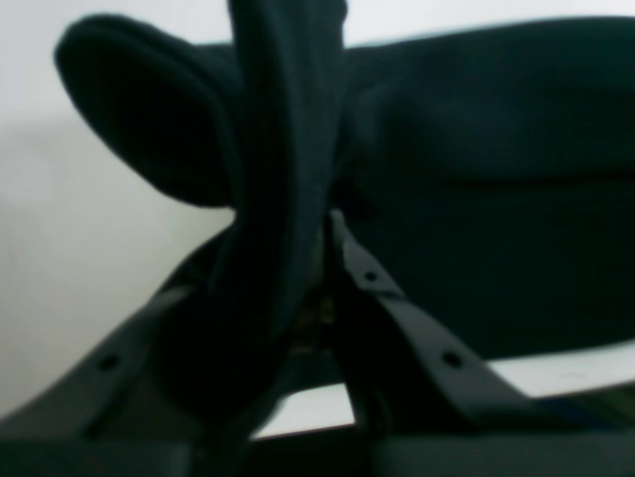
Is distance camera to the surface at [430, 240] smaller than 27 centimeters? Answer in JSON.
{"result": true}

In this picture, how far from the camera is the surface at [565, 382], in centimeters? Answer in JSON.
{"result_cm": 20.6}

Can you tell how far the surface at [354, 40] is from the camera, in centimeters? Answer in JSON.
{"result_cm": 18.5}

the depth at the surface at [481, 225], in centimeters? Answer in JSON.
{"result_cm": 19.2}

From where this photo was taken, how far away is the surface at [158, 216], in centimeters? Answer in JSON.
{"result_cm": 17.4}

camera to the surface at [81, 311] distance pls
[centimeters] Answer in JSON.
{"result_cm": 17.2}

Range to the surface at [94, 241], in centimeters? Answer in JSON.
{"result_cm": 17.1}

